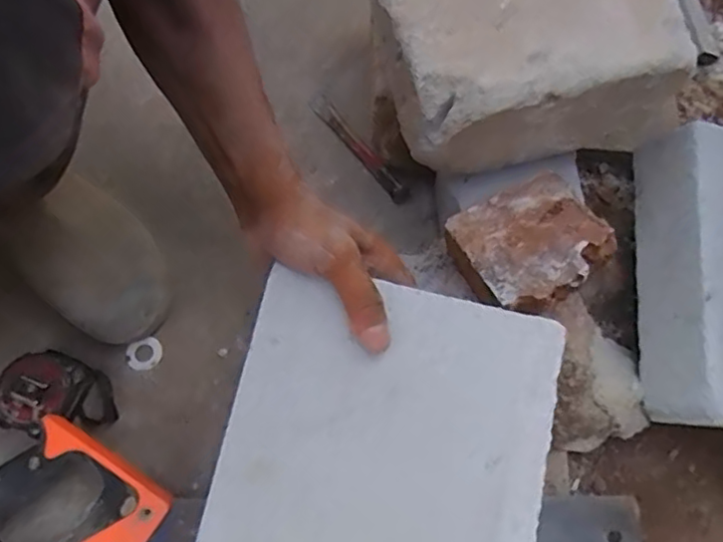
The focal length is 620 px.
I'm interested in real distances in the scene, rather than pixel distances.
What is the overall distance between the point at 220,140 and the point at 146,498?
0.917 ft

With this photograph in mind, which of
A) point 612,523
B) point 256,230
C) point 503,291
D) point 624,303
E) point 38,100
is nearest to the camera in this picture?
point 38,100

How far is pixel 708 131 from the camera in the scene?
0.530 meters

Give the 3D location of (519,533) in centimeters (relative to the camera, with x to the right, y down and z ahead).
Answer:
(9.2, 15.4, 36.3)

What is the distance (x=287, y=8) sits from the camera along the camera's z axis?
0.765 metres

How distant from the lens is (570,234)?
1.519 ft

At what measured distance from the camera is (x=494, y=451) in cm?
37.7

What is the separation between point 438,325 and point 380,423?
7.1cm

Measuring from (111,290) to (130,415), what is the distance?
0.363 ft

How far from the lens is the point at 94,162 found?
639 mm

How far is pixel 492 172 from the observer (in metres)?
0.535

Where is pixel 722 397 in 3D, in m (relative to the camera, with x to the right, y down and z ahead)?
(0.272, 0.095, 0.468)

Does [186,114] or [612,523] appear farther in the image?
[612,523]

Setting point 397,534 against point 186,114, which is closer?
point 397,534

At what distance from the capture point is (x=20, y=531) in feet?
1.647

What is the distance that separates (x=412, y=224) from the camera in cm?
62.0

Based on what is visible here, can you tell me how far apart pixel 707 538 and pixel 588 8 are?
0.460m

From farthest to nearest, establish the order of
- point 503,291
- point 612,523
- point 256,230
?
point 612,523 → point 503,291 → point 256,230

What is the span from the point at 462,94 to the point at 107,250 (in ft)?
1.083

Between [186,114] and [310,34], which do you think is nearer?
[186,114]

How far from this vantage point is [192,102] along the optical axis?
0.404 meters

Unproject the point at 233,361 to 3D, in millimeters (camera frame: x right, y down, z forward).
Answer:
(-114, 81, 555)

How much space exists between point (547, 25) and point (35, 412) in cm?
50.2
